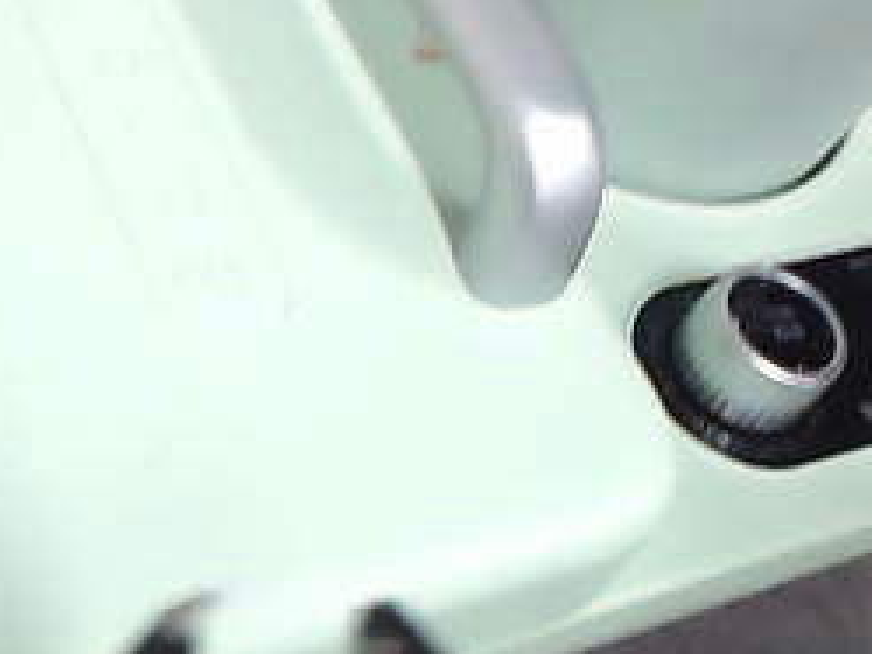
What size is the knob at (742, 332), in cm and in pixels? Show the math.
Real span ≈ 3.4 cm
Endpoints: (703, 293), (815, 405)
Span in pixels = √((815 - 703)² + (405 - 293)²) = 158 px
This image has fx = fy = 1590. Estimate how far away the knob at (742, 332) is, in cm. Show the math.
Distance = focal length × real span / span in pixels = 1590 × 3.4 / 158 = 34.2 cm
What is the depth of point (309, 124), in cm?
32.7
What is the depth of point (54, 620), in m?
0.245
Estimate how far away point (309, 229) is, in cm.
30.8
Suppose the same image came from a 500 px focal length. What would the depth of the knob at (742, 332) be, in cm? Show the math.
Distance = focal length × real span / span in pixels = 500 × 3.4 / 158 = 10.8 cm
